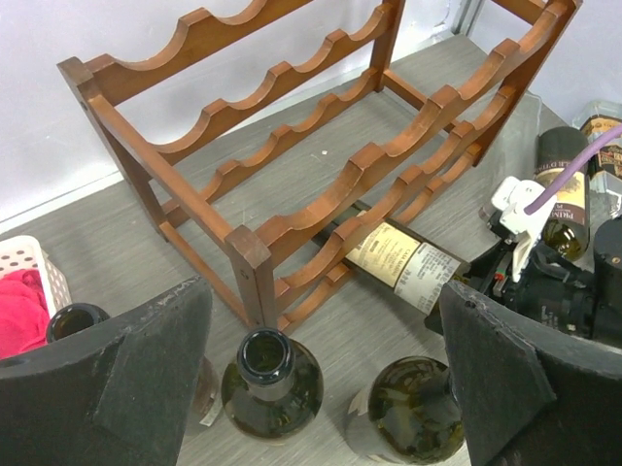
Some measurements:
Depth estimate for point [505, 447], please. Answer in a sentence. Its depth is about 3.5 inches.
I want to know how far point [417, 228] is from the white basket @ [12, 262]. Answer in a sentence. I'd say 19.3 inches.
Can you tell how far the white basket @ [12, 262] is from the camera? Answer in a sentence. It's 18.5 inches away.
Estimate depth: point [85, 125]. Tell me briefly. Close to 21.1 inches.
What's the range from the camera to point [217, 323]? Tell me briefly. Roughly 20.0 inches.
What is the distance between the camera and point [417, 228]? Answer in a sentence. It's 22.8 inches away.
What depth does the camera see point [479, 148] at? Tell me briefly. Roughly 23.8 inches from the viewpoint.
